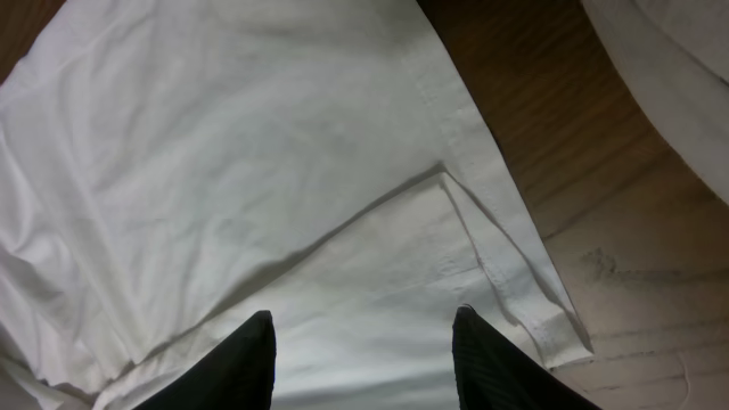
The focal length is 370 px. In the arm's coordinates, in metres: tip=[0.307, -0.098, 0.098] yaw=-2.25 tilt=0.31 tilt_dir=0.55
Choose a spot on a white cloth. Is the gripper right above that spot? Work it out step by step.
White cloth: at (216, 121)
Where the gripper would land: (422, 205)
Error right in the image ≈ -0.122 m
Error up in the image ≈ 0.039 m
Image right, in the arm's axes = (cos(yaw), sin(yaw)) = (cos(-2.25), sin(-2.25)) = (-0.628, -0.778)
Image up, in the arm's axes = (-sin(yaw), cos(yaw)) = (0.778, -0.628)
Move = error right × image right + error up × image up = -0.122 × (-0.628, -0.778) + 0.039 × (0.778, -0.628) = (0.107, 0.070) m
New position = tip + move = (0.307, -0.098) + (0.107, 0.070) = (0.414, -0.028) m
Distance to move = √(0.107² + 0.070²) = 0.128 m
Lined up (within 0.02 m)? 0.128 ≥ 0.02, so no
